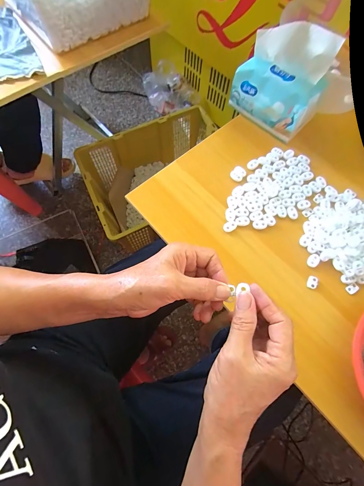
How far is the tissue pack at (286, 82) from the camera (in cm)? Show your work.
Edges: (310, 22), (259, 126)
Actual span ≈ 19.6 cm
Span in the image = √((310 - 259)² + (126 - 22)²) = 116 px
Focal length ≈ 240 px
Distance from the camera = focal length × actual span / span in the image = 240 × 19.6 / 116 = 40.6 cm
